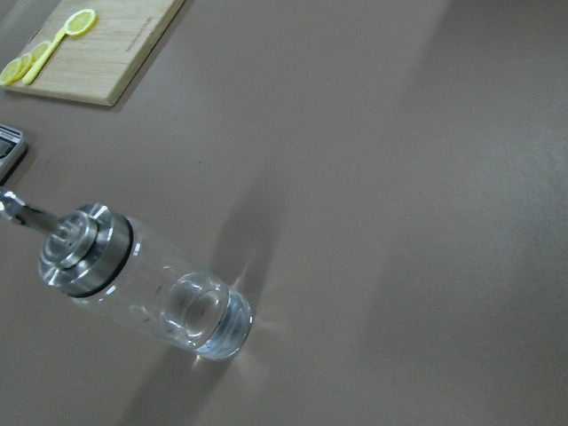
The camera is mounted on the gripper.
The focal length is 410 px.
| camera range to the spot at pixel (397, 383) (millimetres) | 283 |
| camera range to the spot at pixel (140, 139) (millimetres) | 520 |
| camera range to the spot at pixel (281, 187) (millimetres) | 399 |
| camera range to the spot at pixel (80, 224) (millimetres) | 222 |
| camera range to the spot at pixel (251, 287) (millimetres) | 362 |
